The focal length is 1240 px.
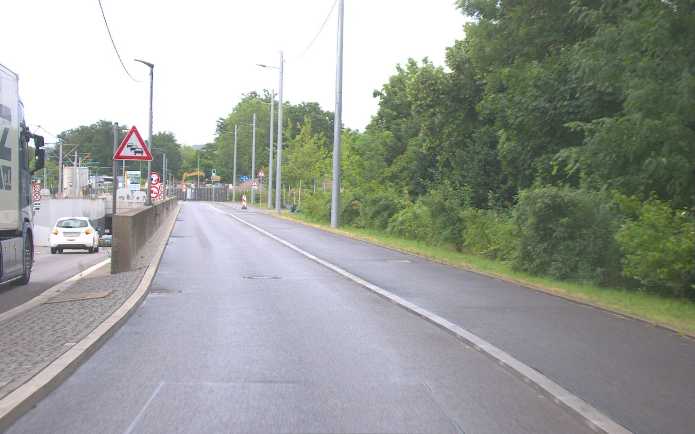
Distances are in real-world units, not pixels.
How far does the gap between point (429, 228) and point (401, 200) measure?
7702 millimetres

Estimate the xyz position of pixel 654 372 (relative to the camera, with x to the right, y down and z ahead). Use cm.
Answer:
(269, 138, 1080)

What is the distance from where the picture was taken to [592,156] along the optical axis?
84.4ft

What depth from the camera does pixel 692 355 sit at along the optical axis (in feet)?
39.6

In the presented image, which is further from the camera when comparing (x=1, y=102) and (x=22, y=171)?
(x=22, y=171)

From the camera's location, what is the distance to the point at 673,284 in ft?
70.4

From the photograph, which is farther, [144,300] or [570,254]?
[570,254]

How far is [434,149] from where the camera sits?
55364 millimetres

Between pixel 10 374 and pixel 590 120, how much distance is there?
63.0ft

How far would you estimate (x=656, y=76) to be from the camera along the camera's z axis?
2414cm

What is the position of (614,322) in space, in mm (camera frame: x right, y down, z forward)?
(3285, 1325, 15127)

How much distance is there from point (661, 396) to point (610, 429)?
1417mm

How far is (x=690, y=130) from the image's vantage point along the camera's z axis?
75.5 feet

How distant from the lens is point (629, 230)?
2237 cm

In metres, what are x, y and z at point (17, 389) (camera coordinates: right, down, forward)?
(-2.50, 1.34, 9.49)

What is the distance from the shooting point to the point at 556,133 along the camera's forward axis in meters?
28.4

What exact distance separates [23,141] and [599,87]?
1236 cm

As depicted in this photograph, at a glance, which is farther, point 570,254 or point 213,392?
point 570,254

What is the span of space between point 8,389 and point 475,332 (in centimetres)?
604

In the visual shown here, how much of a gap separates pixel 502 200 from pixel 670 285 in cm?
2011

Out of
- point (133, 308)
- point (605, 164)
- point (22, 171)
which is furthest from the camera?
point (605, 164)

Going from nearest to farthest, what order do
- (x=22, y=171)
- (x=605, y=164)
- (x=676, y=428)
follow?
1. (x=676, y=428)
2. (x=22, y=171)
3. (x=605, y=164)

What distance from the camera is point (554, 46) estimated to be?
3278 cm
